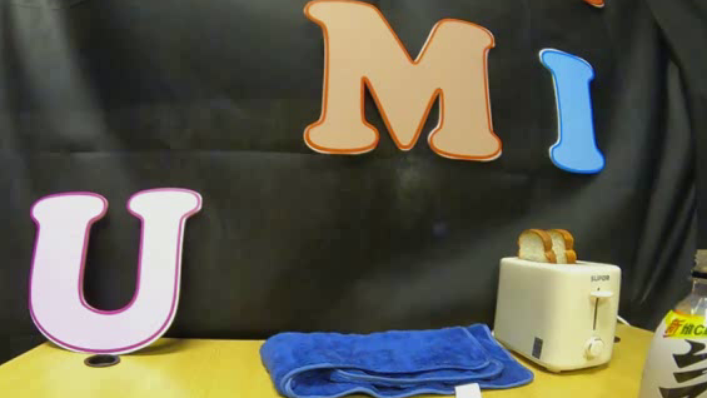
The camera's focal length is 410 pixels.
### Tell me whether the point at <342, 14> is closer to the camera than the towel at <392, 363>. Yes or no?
No

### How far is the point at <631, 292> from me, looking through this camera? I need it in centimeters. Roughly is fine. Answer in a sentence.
Along the camera's viewing axis, the point at <631, 292> is 59 cm out.

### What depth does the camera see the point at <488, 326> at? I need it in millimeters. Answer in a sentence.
Looking through the camera, the point at <488, 326> is about 630 mm away.

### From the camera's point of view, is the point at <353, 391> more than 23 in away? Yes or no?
No

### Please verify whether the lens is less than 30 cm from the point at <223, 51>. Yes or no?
No

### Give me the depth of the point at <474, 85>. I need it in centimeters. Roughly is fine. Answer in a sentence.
From the viewpoint of this photo, the point at <474, 85> is 65 cm away.

